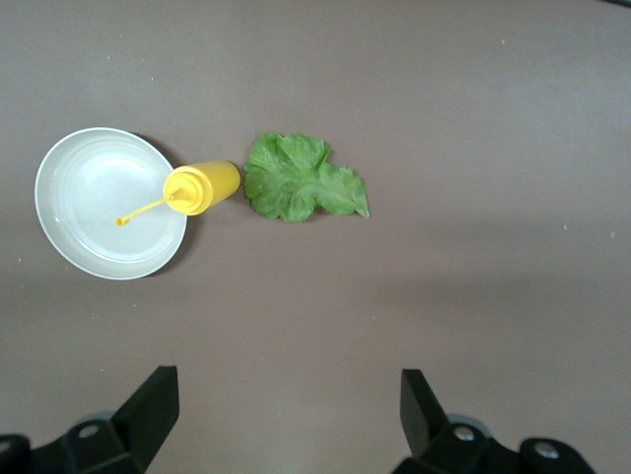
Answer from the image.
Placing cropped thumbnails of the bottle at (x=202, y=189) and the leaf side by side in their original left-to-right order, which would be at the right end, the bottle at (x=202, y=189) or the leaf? the leaf
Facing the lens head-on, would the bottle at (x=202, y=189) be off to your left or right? right
